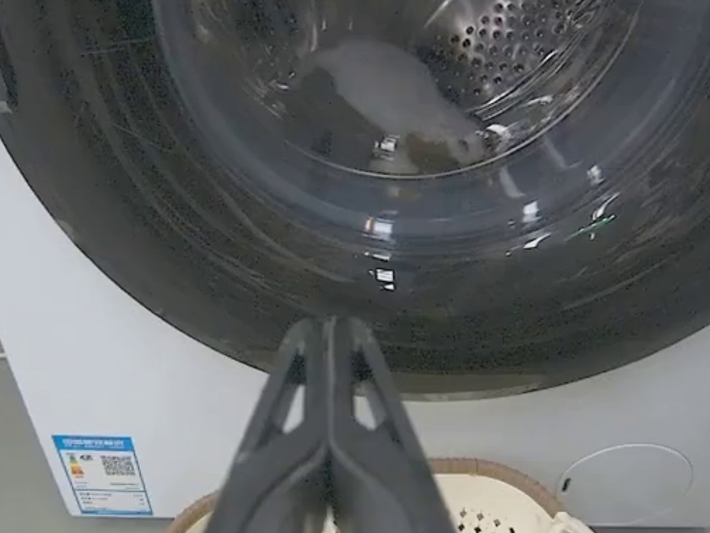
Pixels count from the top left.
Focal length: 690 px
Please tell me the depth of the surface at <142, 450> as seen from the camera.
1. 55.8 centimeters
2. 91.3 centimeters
1

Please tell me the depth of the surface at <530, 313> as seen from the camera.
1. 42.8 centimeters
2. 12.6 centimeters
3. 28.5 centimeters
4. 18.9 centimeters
1

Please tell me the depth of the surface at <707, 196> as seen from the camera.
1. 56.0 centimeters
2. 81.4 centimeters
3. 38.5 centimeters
3

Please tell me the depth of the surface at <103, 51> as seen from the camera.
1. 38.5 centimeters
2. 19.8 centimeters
1

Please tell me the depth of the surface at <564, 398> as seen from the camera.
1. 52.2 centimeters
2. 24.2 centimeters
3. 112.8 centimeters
1

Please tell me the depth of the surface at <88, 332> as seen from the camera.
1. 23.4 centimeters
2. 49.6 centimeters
2

